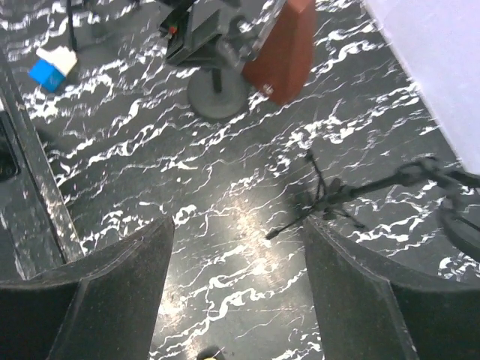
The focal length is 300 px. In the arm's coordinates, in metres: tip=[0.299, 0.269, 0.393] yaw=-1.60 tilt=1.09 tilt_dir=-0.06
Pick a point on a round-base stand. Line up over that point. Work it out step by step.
Round-base stand: pixel (217, 91)
Where the gripper would land: (225, 242)
Offset right in the picture: about -0.019 m
Offset up in the picture: about 0.274 m
Picture right, in the arm's axes = (cos(yaw), sin(yaw)) = (cos(-1.60), sin(-1.60)) = (-0.029, -1.000)
Picture up, in the arm's axes = (-sin(yaw), cos(yaw)) = (1.000, -0.029)
Move = offset right * picture right + offset up * picture up = -0.019 * (-0.029, -1.000) + 0.274 * (1.000, -0.029) = (0.275, 0.011) m
Goal = tip + move = (0.299, 0.269) + (0.275, 0.011) = (0.574, 0.280) m
Distance to move = sqrt(0.275^2 + 0.011^2) = 0.275 m
Already lined up (within 0.02 m)? 0.275 >= 0.02, so no
